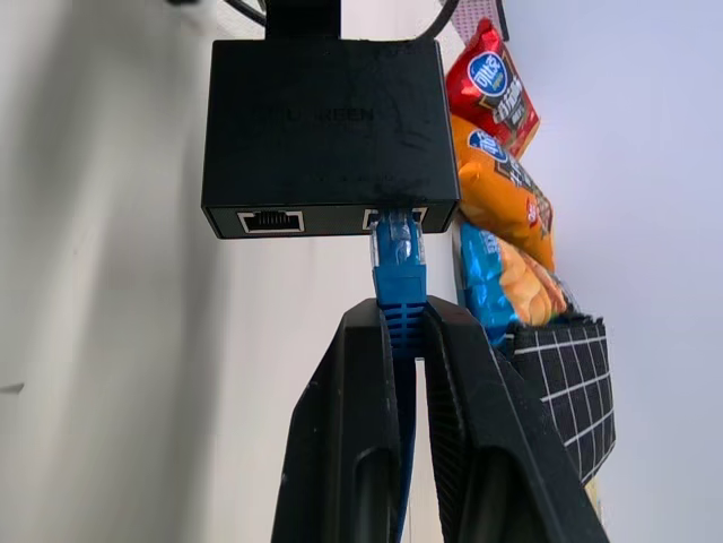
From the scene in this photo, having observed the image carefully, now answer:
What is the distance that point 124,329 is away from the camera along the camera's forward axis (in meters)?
0.167

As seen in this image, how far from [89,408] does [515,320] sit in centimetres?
33.7

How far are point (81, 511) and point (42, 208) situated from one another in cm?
10.2

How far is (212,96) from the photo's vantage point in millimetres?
110

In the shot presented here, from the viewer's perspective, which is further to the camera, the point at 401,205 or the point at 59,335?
the point at 59,335

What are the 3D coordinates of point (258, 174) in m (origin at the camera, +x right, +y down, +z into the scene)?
(-0.022, -0.022, 0.102)

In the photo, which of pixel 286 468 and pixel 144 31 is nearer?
pixel 286 468

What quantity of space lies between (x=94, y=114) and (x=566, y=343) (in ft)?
1.243

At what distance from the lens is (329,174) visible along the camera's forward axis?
0.105 meters

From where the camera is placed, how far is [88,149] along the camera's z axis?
173 millimetres

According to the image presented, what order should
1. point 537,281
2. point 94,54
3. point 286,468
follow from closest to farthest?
point 286,468, point 94,54, point 537,281

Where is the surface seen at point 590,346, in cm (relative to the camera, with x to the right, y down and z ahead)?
(22.5, 7.2, 42.5)

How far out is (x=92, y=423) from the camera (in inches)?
5.90

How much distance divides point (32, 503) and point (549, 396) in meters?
0.342

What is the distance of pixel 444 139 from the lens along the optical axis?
0.368ft

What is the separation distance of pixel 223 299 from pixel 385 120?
13.2 centimetres

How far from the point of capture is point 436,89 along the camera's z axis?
0.117 metres

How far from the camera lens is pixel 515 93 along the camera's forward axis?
0.500 meters

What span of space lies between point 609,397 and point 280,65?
465 mm

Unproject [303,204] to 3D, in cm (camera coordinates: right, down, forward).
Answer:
(-1.2, -1.5, 10.3)

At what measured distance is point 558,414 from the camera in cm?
36.5

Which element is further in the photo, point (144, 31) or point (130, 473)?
point (144, 31)

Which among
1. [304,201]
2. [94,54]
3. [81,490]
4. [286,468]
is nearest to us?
[286,468]
